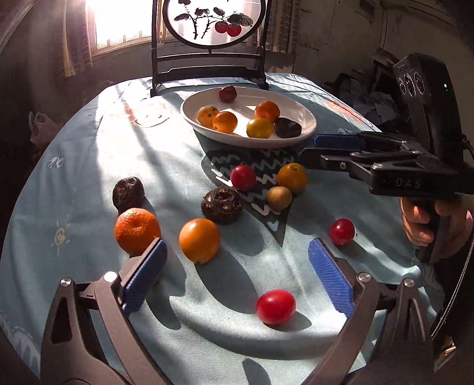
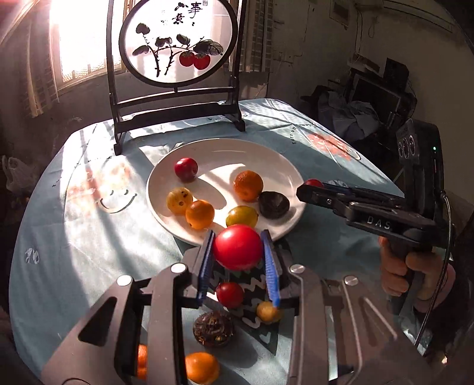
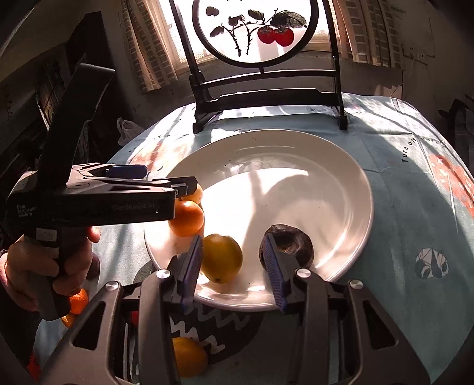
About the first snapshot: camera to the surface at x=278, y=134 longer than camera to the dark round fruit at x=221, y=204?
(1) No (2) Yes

(2)

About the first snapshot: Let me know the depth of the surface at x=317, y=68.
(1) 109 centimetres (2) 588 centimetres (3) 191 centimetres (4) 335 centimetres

(1)

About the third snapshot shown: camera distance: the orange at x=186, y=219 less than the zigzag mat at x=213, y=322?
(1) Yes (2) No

(2)

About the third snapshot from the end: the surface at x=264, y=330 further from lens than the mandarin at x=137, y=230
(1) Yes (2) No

(2)

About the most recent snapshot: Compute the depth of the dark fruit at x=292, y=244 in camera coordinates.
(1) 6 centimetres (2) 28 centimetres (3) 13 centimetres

(3)

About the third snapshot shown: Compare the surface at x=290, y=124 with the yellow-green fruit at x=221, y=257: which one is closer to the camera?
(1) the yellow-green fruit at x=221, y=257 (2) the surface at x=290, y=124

(1)

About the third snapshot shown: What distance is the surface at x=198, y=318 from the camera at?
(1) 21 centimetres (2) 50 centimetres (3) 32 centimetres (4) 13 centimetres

(4)

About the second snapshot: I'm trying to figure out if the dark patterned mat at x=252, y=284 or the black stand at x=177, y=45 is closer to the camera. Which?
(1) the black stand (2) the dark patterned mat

(2)

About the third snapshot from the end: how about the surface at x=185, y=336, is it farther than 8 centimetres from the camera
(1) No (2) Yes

(2)

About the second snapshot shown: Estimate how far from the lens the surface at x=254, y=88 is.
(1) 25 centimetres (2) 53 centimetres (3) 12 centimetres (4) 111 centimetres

(4)

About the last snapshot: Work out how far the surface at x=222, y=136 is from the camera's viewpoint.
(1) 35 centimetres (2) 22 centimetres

(1)

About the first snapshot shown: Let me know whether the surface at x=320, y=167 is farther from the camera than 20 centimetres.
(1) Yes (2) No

(2)

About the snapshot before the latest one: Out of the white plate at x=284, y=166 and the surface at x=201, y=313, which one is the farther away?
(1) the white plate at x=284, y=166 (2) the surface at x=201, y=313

(1)

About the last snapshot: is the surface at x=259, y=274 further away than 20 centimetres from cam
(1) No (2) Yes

(1)

